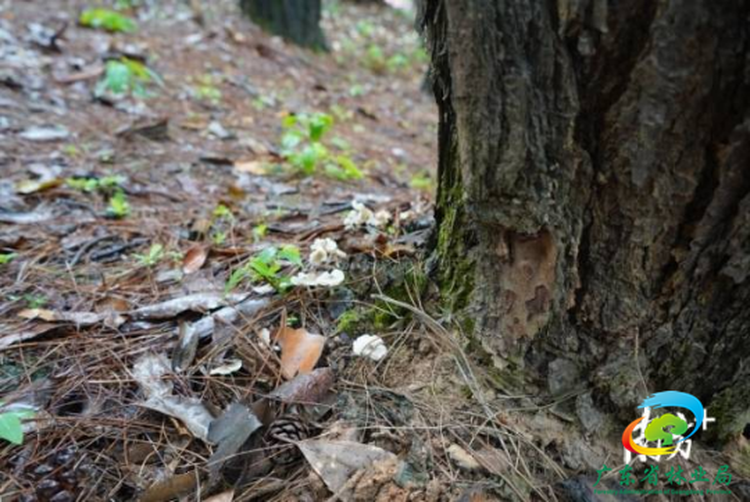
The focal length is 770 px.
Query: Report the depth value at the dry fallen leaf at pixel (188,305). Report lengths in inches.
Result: Looks like 26.1 in.
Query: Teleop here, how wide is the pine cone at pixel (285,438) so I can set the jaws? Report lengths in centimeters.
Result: Around 3.9 cm across.
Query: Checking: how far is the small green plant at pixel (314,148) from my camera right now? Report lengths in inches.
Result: It's 39.8 in away.
